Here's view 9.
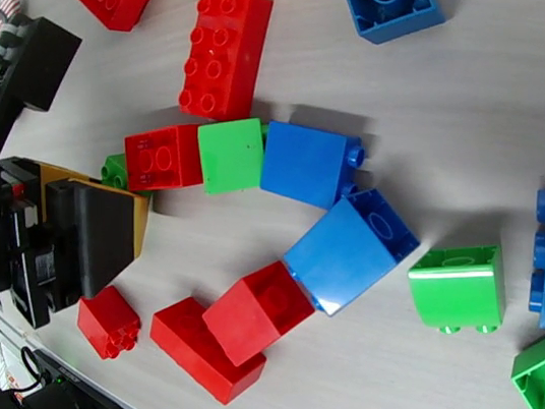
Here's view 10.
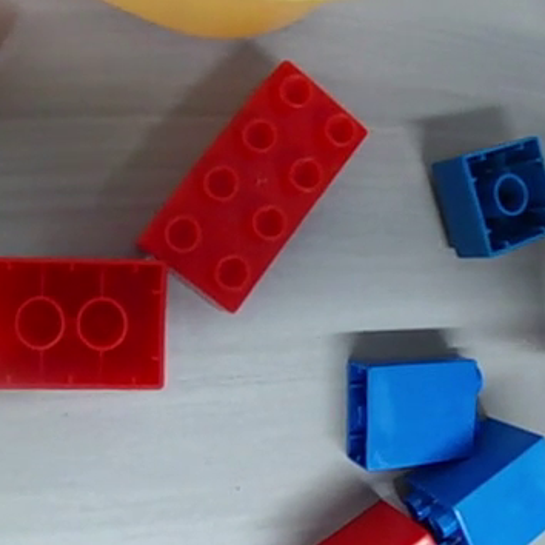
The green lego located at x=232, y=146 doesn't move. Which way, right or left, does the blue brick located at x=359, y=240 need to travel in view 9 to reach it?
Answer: Left
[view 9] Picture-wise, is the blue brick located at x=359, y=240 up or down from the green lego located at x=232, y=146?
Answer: Down
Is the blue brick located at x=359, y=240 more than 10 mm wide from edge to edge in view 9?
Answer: Yep
